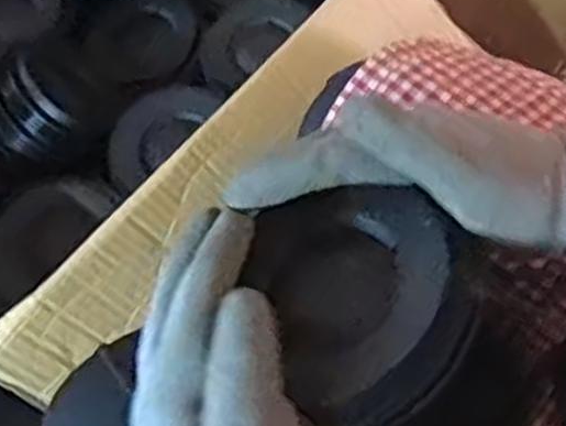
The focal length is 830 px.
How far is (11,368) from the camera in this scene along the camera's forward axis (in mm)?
618

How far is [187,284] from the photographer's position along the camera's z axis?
361mm

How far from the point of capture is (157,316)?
370 millimetres

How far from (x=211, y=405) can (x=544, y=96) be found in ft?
0.855

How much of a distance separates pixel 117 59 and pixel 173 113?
0.108 metres

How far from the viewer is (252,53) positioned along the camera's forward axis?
2.662 ft

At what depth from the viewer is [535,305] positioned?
42.4 cm

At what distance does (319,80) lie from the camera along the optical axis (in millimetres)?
628

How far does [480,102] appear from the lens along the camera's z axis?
0.454 metres

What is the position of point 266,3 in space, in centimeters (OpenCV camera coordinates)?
(-1.7, -21.1, 83.7)

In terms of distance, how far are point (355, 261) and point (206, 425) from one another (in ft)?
0.298

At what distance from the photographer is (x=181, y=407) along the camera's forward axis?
333 millimetres

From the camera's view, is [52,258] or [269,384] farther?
[52,258]

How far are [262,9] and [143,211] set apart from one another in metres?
0.307

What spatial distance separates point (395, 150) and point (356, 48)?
0.321 meters

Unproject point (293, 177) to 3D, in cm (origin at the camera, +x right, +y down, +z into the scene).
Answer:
(0.5, -1.6, 36.7)

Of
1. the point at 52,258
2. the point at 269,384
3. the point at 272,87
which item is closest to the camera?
the point at 269,384

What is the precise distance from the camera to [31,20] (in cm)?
85.1

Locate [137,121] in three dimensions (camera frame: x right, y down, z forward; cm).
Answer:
(-12.5, -8.2, 76.3)

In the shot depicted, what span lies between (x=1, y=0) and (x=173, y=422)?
644mm

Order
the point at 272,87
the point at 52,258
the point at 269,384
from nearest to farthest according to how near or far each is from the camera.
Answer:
the point at 269,384
the point at 272,87
the point at 52,258
